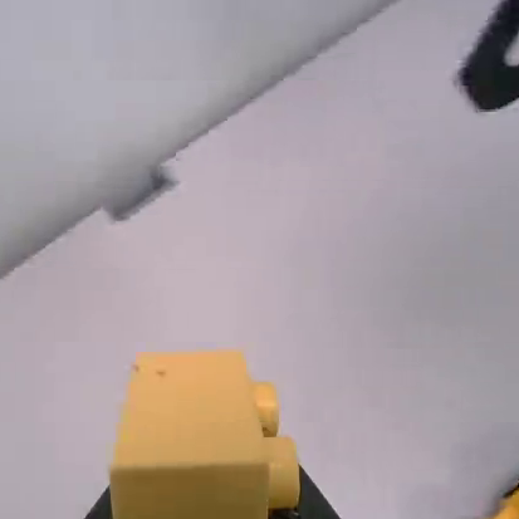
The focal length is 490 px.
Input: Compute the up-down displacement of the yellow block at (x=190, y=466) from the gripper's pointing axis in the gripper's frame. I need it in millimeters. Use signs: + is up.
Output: +31
